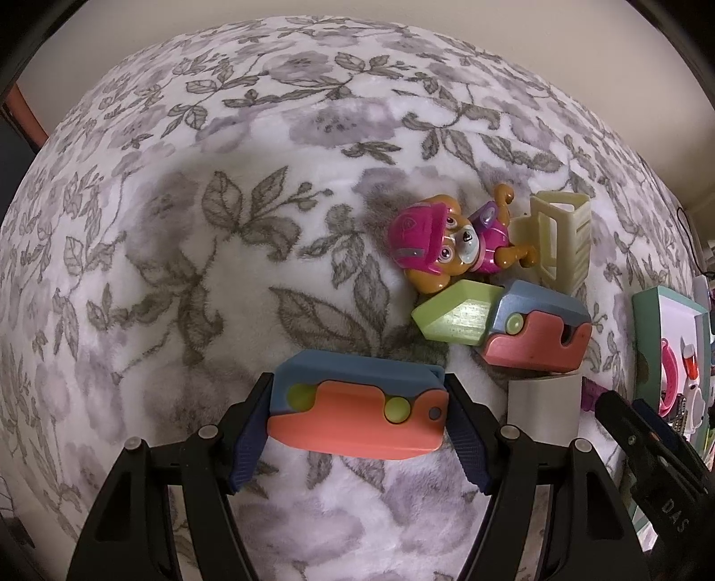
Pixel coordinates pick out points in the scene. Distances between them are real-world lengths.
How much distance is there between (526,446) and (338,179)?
15.5 centimetres

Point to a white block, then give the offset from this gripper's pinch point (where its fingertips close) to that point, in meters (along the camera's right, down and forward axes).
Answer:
(543, 409), offset (0.087, 0.013, -0.031)

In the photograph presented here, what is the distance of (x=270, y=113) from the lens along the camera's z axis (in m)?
0.158

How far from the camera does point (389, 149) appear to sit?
0.507 feet

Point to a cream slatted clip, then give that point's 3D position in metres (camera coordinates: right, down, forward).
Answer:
[561, 239], at (0.102, -0.034, 0.105)

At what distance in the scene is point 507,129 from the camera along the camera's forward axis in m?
0.165

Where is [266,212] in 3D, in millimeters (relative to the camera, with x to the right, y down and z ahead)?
(-49, -51, 138)

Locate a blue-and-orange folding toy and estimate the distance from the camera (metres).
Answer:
[357,404], 0.098 metres

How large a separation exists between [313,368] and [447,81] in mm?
270

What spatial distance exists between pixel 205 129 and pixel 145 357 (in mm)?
167

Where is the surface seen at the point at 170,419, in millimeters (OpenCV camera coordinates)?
(-96, 58, 110)

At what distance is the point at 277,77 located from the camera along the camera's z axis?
0.562 feet

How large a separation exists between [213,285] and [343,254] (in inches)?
2.73

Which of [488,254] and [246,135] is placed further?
[246,135]

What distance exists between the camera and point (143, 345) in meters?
0.117

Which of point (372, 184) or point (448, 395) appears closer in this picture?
point (448, 395)

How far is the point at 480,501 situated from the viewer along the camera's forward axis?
0.365 feet

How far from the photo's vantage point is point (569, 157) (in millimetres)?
172

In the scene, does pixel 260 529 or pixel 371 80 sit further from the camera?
pixel 371 80

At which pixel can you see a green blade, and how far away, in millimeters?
[460, 313], 111 millimeters

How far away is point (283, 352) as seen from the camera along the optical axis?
0.405ft
